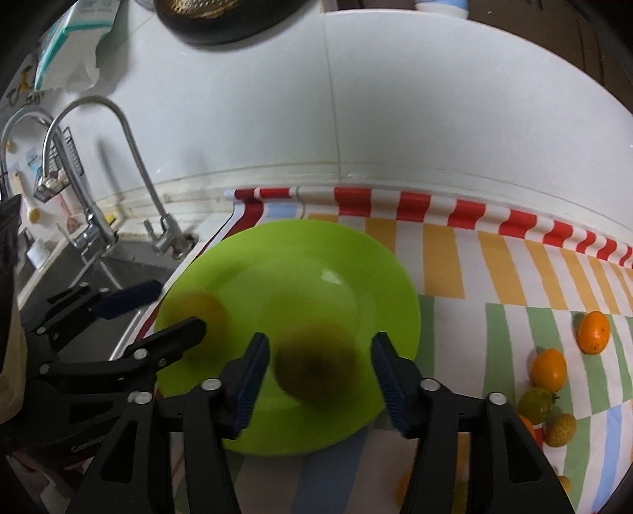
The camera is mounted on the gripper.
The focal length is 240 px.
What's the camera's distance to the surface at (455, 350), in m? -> 0.156 metres
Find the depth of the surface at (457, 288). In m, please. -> 0.196 metres
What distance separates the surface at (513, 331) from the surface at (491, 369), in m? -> 0.045 metres
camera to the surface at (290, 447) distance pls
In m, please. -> 0.110 metres
